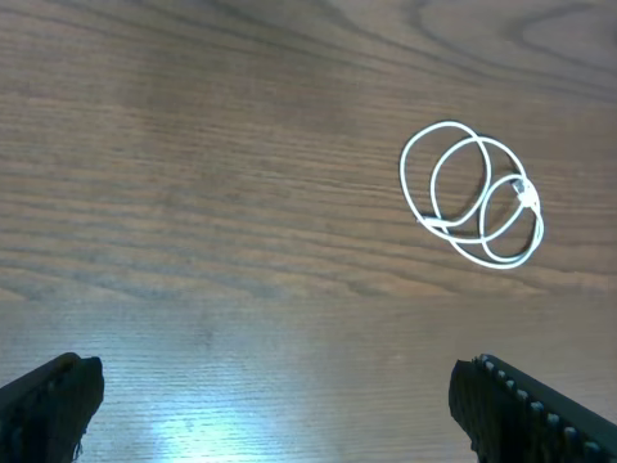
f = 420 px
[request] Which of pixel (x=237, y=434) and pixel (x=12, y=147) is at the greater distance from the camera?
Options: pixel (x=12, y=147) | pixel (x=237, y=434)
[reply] pixel (x=237, y=434)
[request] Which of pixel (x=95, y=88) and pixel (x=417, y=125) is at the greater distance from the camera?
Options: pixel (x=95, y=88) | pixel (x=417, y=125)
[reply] pixel (x=417, y=125)
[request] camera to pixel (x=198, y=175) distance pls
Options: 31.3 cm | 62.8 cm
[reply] 31.3 cm
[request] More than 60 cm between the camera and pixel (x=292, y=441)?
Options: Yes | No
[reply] No
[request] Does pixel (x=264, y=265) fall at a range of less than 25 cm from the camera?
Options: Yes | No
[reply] No
